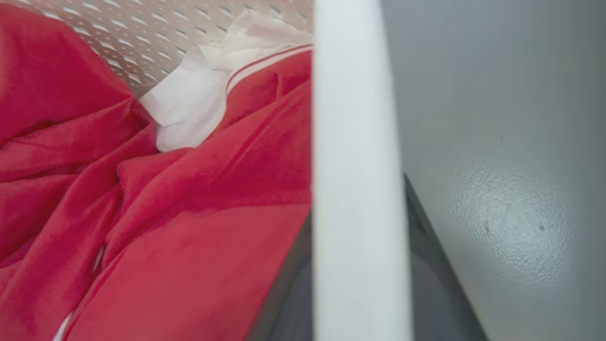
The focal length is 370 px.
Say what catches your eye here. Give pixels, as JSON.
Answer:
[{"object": "round sheen", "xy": [509, 224]}]

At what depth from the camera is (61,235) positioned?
0.18 metres

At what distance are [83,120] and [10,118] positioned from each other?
0.089 ft

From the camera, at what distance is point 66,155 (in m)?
0.18

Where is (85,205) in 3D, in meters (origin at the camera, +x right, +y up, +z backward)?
(-0.102, -0.016, -0.189)

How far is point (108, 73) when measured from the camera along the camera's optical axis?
19.1 cm

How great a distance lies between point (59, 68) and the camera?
0.18 meters

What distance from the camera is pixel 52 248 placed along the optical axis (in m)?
0.18

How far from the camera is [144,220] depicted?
179 mm

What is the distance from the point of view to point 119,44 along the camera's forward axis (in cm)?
19.7

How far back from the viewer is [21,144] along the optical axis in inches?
7.05

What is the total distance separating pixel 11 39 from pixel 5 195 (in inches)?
2.72

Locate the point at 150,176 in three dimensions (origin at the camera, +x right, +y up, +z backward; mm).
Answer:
(-70, -2, -184)
